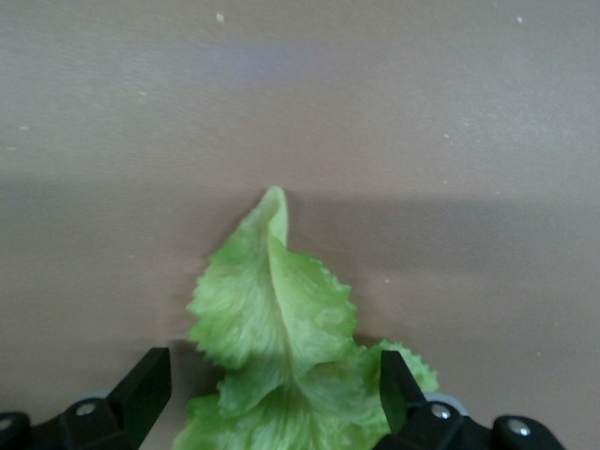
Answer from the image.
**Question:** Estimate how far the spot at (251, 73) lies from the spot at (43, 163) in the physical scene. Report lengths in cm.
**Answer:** 8.4 centimetres

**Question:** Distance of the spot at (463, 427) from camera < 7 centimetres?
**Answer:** nope

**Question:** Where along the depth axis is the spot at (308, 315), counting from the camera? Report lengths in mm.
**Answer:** 135 millimetres

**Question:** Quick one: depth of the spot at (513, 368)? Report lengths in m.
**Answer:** 0.165 metres

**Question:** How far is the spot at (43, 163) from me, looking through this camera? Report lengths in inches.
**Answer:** 5.3 inches

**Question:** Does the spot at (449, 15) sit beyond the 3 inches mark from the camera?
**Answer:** yep

